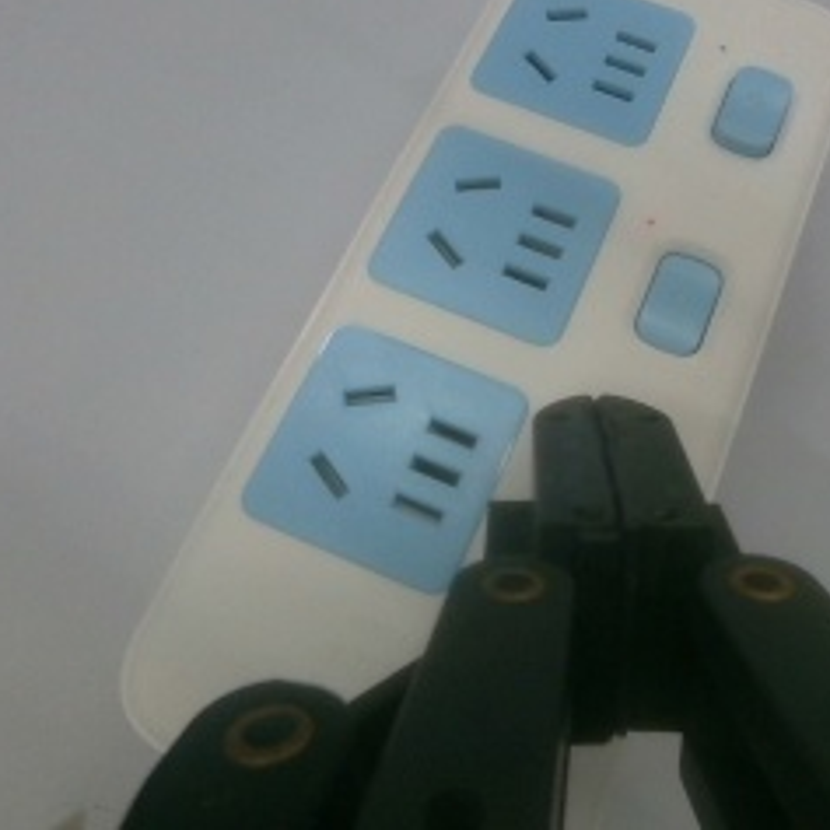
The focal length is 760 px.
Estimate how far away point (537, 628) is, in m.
0.066
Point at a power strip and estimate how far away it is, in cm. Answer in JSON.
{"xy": [569, 260], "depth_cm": 12.9}
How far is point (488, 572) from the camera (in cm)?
7.4
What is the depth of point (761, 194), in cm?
13.6
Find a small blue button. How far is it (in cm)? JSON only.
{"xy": [681, 299], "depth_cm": 12.8}
